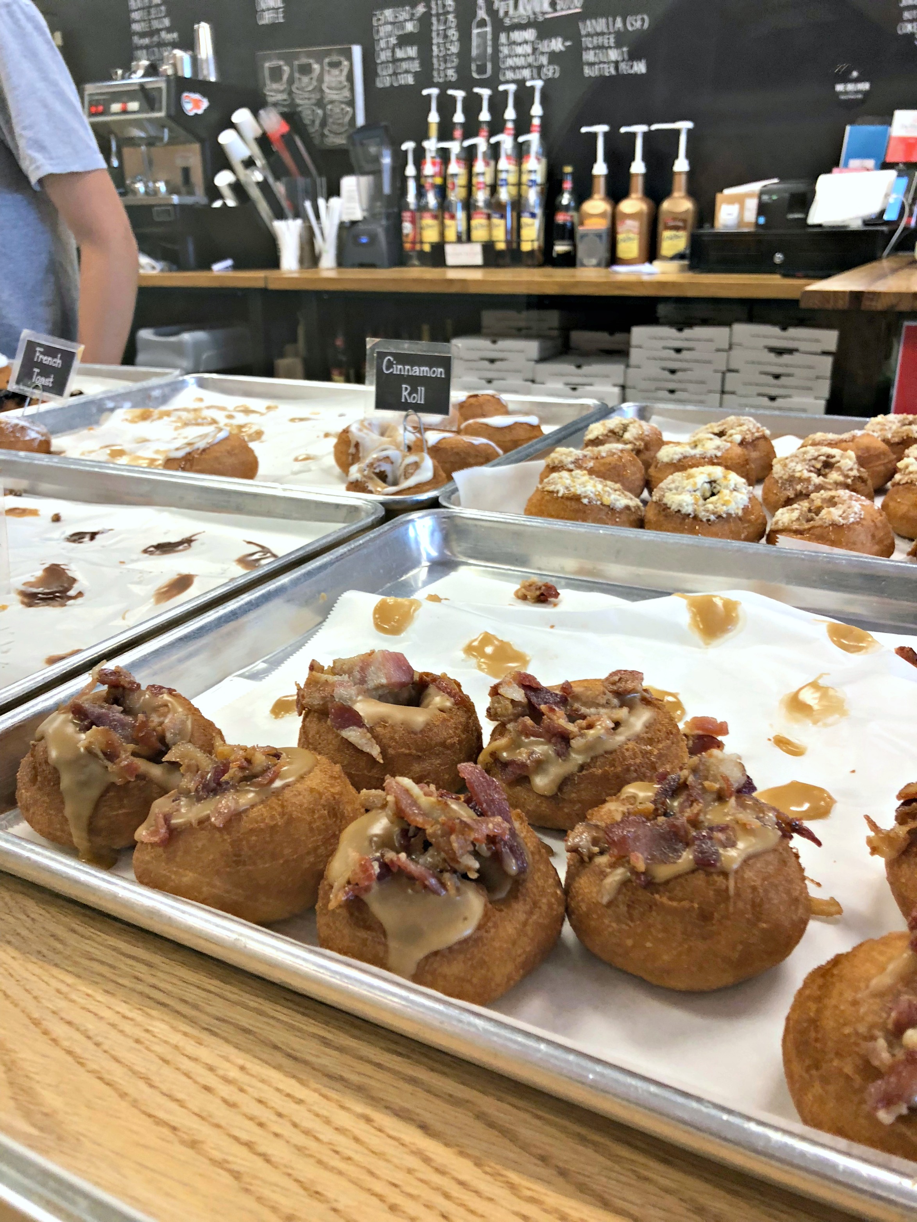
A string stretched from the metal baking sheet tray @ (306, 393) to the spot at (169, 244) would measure 0.82 m.
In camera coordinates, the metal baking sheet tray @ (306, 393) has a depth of 1.46 m.
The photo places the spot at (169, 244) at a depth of 2.14 m.
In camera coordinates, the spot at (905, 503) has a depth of 1.09 m.
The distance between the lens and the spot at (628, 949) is 0.76 m.
